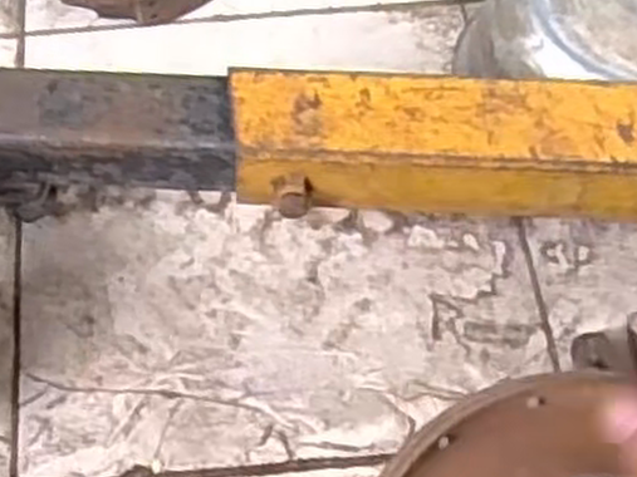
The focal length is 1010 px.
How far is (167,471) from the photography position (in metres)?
0.729

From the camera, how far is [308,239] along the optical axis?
2.658 ft

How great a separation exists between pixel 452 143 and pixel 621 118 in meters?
0.113

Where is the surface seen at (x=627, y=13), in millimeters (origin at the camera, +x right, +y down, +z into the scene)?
(232, -170, 775)

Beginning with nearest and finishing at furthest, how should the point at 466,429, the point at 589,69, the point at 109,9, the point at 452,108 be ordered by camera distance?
1. the point at 466,429
2. the point at 452,108
3. the point at 589,69
4. the point at 109,9

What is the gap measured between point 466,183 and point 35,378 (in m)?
0.345

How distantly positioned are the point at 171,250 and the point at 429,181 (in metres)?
0.228

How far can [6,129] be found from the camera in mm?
656

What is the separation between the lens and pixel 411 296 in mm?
800

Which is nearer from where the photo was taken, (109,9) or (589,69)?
(589,69)

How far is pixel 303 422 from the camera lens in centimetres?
74.9

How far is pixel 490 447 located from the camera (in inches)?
16.35

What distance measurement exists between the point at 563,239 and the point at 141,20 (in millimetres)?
402

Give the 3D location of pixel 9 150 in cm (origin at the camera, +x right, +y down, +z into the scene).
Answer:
(-20.8, -5.9, 66.0)

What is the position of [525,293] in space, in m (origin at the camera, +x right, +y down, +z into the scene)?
(0.159, 0.041, 0.808)

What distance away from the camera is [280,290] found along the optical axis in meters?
0.791

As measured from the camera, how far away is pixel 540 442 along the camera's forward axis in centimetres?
42.2

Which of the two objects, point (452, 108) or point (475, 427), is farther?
point (452, 108)

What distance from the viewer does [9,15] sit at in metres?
0.887

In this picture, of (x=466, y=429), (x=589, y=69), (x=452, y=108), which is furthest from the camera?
(x=589, y=69)

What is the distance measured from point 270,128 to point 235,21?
0.266m

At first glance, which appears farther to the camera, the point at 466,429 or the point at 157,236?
the point at 157,236
